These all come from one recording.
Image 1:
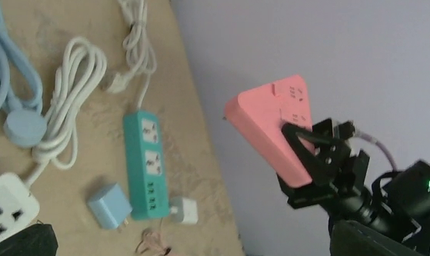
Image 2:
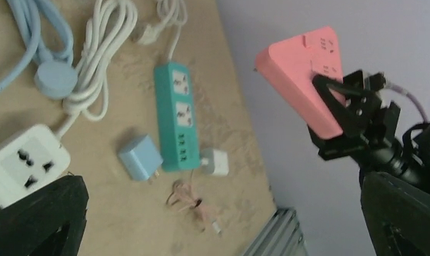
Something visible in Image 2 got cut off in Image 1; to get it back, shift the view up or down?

down

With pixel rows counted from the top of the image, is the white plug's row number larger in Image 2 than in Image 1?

no

